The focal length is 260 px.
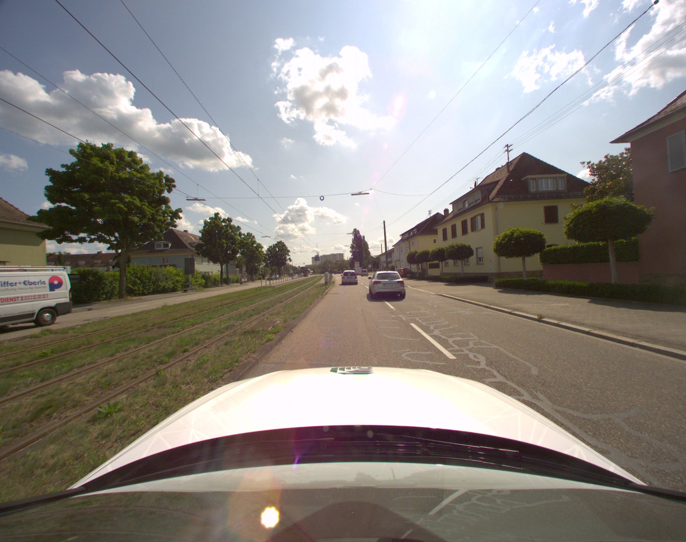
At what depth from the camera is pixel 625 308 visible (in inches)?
295

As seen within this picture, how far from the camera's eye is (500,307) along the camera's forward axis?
29.6 feet

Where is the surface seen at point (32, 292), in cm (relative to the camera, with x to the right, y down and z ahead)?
(-1196, 86, 974)

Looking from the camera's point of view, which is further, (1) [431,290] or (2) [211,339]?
(1) [431,290]

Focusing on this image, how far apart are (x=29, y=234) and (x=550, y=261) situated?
129 ft

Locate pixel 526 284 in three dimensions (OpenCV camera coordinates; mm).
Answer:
(9197, 770, 13239)

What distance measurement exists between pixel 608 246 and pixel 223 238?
45463 millimetres

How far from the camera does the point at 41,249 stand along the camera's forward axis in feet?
72.4

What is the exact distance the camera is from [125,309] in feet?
51.7

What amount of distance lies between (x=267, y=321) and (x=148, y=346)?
303 centimetres

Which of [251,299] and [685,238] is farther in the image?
[251,299]

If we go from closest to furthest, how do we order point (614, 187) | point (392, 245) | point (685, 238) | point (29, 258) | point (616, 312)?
point (616, 312), point (685, 238), point (614, 187), point (29, 258), point (392, 245)

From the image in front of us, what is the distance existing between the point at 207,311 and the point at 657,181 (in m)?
19.6

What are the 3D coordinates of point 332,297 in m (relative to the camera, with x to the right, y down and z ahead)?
(-0.90, 1.58, 14.86)

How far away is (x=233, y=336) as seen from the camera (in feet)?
21.4

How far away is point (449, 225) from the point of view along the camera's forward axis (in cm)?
3015

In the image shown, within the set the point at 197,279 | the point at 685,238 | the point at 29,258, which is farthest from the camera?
the point at 197,279

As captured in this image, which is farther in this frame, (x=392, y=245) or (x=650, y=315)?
(x=392, y=245)

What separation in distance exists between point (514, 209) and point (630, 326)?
1894 cm

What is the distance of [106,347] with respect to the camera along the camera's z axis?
6.07 meters

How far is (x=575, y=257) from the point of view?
14.0 meters

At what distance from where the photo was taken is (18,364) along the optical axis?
5.11m

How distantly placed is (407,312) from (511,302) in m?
4.30
